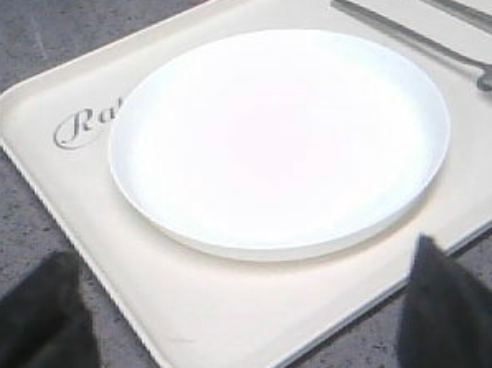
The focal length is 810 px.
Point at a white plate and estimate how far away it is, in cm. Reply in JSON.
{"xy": [274, 144], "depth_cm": 45.1}
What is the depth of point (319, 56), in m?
0.50
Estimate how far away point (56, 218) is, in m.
0.41
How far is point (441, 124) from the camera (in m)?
0.43
